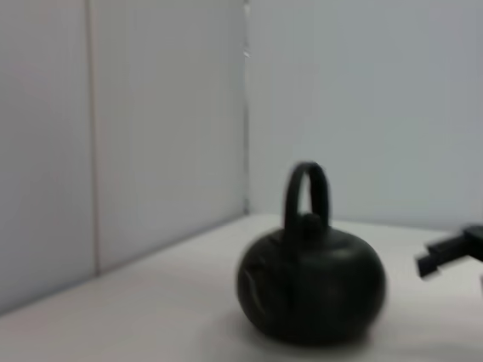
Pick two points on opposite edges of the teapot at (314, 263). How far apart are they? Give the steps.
Actual span ≈ 11.3 cm
Endpoints: (265, 234), (382, 303)
Span in the image = √((382 − 265)² + (303 − 234)²) = 136 px
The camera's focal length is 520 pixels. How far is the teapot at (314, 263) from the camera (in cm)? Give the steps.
Depth = focal length × actual span ÷ span in the image = 520 × 11.3 ÷ 136 = 43.2 cm
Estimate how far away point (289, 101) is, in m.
0.91
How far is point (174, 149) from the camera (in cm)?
77.7
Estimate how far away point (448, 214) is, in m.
0.81
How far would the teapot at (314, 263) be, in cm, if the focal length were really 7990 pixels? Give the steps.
Depth = focal length × actual span ÷ span in the image = 7990 × 11.3 ÷ 136 = 663.9 cm
